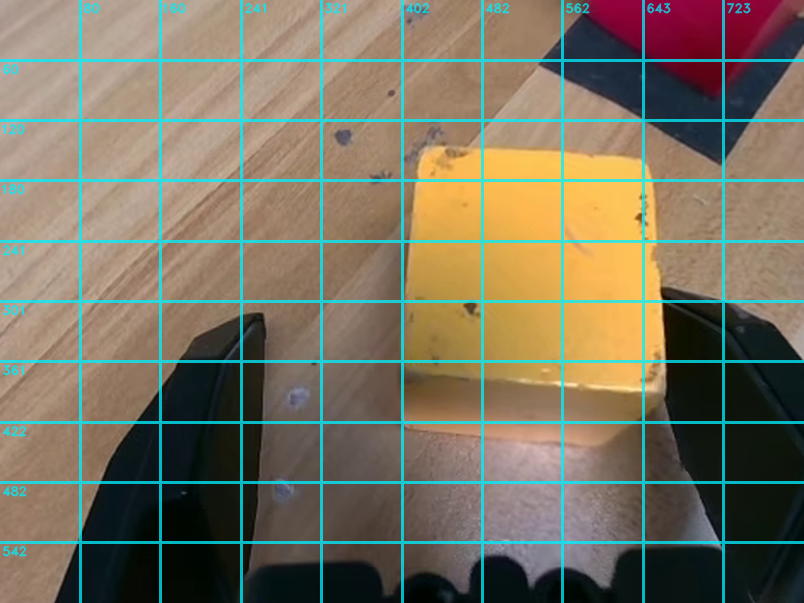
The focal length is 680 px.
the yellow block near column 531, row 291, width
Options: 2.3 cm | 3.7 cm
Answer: 3.7 cm
